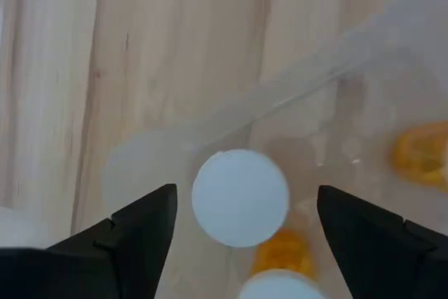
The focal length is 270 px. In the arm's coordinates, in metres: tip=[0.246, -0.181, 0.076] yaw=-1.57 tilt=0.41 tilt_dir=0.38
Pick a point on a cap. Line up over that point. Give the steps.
Cap: pixel (279, 285)
Spot straight below the gripper: (260, 181)
Error right in the picture ≈ 0.011 m
Error up in the picture ≈ -0.044 m
Picture right, in the arm's axes = (cos(yaw), sin(yaw)) = (cos(-1.57), sin(-1.57)) = (0.001, -1.000)
Picture up, in the arm's axes = (-sin(yaw), cos(yaw)) = (1.000, 0.001)
Move = error right × picture right + error up × picture up = 0.011 × (0.001, -1.000) + (-0.044) × (1.000, 0.001) = (-0.044, -0.011) m
New position = tip + move = (0.246, -0.181) + (-0.044, -0.011) = (0.202, -0.192) m
Length of the move = √((-0.044)² + (-0.011)²) = 0.045 m
Lined up before moving (within 0.02 m)? 0.045 ≥ 0.02, so no
